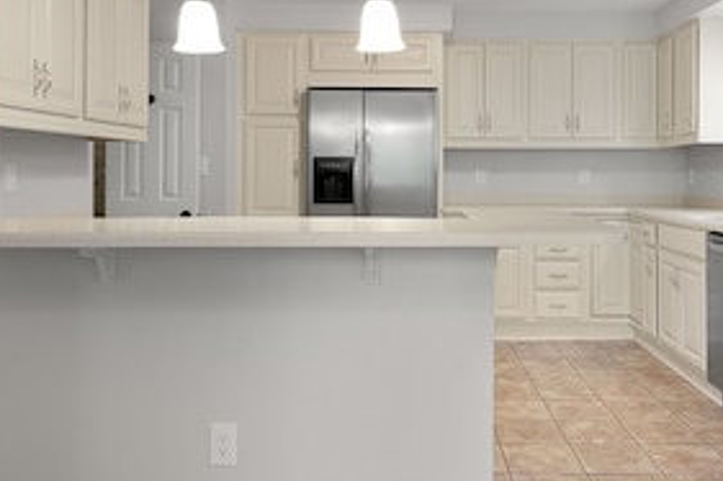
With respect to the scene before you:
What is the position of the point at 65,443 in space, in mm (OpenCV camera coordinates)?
(-832, 565, 2634)

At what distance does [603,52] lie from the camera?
620 centimetres

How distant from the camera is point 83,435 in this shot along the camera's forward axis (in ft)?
8.65

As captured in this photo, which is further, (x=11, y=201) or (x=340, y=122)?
(x=340, y=122)

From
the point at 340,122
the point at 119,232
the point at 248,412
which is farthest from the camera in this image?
the point at 340,122

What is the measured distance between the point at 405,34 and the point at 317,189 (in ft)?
3.87

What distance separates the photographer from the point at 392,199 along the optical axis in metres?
5.72

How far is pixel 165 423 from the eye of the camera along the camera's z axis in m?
2.63

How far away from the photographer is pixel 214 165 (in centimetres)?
584

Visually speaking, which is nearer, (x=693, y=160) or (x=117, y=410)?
(x=117, y=410)

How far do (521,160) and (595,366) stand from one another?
6.04 feet

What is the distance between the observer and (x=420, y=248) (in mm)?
2510

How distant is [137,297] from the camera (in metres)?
2.60

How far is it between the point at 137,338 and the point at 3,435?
18.1 inches

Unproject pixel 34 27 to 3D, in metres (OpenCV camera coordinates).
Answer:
(-1.11, -0.73, 3.05)

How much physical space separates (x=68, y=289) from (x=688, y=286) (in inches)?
134

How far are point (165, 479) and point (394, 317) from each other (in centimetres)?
79

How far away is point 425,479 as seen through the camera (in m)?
2.60

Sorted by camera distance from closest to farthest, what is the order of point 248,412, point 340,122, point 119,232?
point 119,232
point 248,412
point 340,122

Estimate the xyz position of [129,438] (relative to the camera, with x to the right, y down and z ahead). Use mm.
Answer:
(-652, 553, 2633)

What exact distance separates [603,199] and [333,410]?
176 inches

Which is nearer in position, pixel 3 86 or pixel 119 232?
pixel 119 232

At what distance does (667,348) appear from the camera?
206 inches
